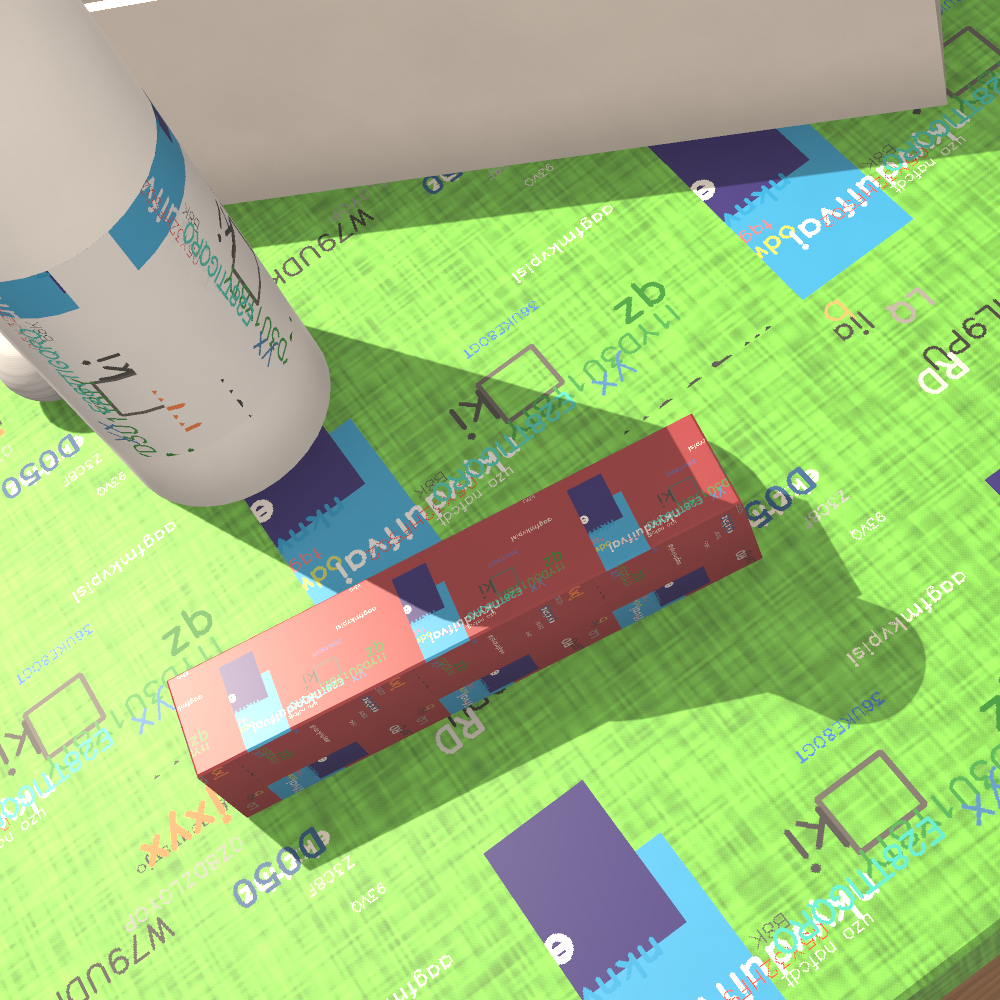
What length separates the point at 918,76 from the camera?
0.688 meters

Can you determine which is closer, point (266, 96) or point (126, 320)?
point (126, 320)

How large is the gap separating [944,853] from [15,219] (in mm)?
343

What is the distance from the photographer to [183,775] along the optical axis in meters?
0.660

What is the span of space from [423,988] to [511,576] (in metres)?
0.136

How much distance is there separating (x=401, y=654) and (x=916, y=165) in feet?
0.890

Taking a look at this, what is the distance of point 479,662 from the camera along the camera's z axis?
61.8cm

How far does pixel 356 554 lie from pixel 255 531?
44 mm

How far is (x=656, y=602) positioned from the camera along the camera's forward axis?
63.1 cm

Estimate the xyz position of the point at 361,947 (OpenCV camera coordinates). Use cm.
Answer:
(-4.6, 14.8, 61.0)

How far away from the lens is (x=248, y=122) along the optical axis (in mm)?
734

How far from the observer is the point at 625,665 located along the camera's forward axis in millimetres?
631

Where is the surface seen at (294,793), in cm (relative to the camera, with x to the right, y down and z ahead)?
(-7.1, 10.2, 64.2)

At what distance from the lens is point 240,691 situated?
619 millimetres

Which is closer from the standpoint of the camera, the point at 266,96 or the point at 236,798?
the point at 236,798

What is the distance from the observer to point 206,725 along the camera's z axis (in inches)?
24.27

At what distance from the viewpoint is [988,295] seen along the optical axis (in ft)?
2.157

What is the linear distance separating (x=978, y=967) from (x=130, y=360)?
33.8 cm

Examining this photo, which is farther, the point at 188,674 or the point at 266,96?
the point at 266,96

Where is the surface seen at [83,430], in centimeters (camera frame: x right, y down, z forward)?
(-16.8, -2.8, 74.8)

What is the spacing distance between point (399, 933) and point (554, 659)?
0.346 ft
